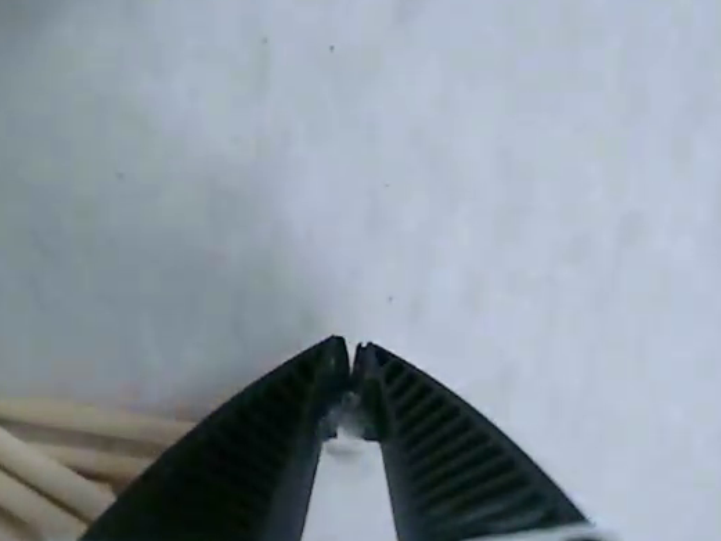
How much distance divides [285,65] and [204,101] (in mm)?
24

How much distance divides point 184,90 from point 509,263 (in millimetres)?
101

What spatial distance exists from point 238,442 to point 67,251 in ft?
0.28

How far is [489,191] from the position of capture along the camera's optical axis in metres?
0.18

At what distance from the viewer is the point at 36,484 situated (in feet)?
0.49

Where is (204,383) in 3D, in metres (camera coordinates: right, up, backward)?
(-0.041, -0.030, -0.165)

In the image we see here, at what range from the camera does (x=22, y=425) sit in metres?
0.15

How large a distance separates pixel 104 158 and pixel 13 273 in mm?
36

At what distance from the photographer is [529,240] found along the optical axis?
18.2 centimetres

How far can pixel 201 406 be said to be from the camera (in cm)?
16.5

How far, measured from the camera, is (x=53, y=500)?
15.1 cm

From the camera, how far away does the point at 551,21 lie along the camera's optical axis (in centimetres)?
18.6

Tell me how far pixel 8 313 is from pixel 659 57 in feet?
0.64

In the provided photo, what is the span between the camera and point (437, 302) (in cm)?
17.6

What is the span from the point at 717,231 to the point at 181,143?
0.524ft

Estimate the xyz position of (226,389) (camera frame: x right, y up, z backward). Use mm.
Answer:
(-35, -31, -166)

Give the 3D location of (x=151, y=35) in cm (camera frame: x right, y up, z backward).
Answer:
(-5.5, 6.2, -16.9)

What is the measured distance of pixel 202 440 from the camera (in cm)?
10.6
